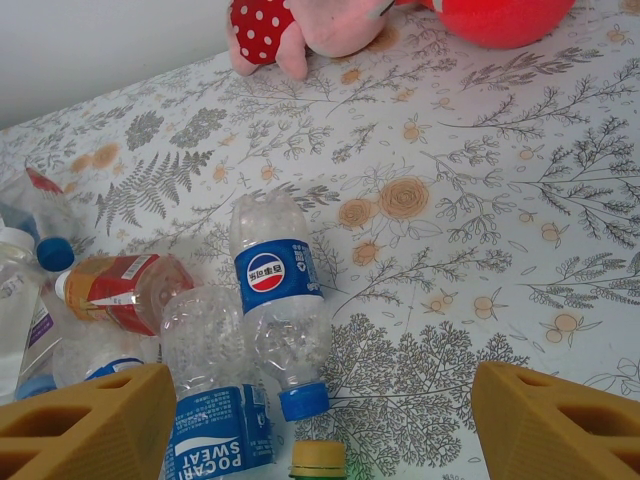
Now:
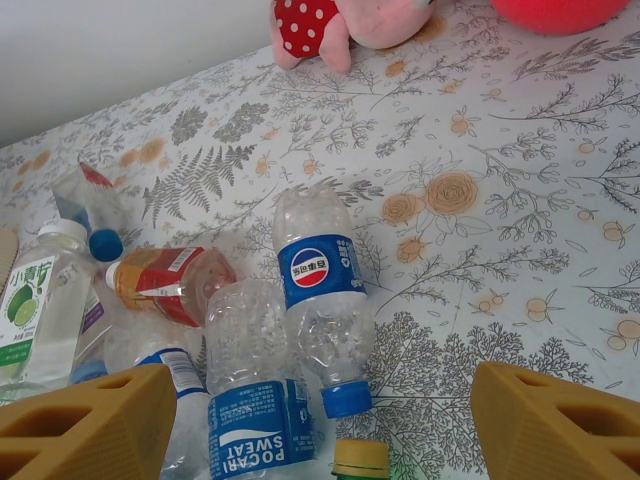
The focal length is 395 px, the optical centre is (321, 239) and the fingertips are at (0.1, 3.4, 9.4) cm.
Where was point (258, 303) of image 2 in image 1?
[215, 309]
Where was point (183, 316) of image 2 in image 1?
[138, 325]
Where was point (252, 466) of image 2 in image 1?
[208, 474]
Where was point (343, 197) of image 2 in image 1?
[300, 202]
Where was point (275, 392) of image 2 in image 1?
[232, 398]
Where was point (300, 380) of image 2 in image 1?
[258, 385]
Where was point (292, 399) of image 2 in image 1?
[249, 404]
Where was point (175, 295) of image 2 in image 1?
[129, 303]
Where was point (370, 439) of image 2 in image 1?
[328, 440]
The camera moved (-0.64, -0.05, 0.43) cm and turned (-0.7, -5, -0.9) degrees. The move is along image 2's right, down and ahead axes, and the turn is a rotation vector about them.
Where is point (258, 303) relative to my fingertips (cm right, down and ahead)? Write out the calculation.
Match in image 1: (215, 309)
Lens distortion: small
Corrected for the turn = (215, 309) rotated by (0.7, 5, 0.9) degrees = (250, 301)
Parallax in x = 250 - 258 = -8 px, too small to triangulate
Depth ≈ 27.0 cm
Right of the camera = (x - centre x) × depth / focal length = (258 - 321) × 27.0 / 395 = -4.3 cm
Down from the camera = (y - centre y) × depth / focal length = (303 - 239) × 27.0 / 395 = 4.4 cm
Offset = (right, down, depth) - fingertips = (-4.3, 4.4, 27.0) - (0.1, 3.4, 9.4) = (-4.4, 1.0, 17.6) cm
Between the fingers? no
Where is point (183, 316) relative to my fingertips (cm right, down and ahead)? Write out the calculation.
Match in image 1: (138, 325)
Lens distortion: small
Corrected for the turn = (138, 325) rotated by (0.7, 5, 0.9) degrees = (178, 315)
Parallax in x = 178 - 183 = -5 px, too small to triangulate
Depth ≈ 30.4 cm
Right of the camera = (x - centre x) × depth / focal length = (183 - 321) × 30.4 / 395 = -10.6 cm
Down from the camera = (y - centre y) × depth / focal length = (316 - 239) × 30.4 / 395 = 5.9 cm
Offset = (right, down, depth) - fingertips = (-10.6, 5.9, 30.4) - (0.1, 3.4, 9.4) = (-10.7, 2.5, 21.0) cm
Between the fingers? no
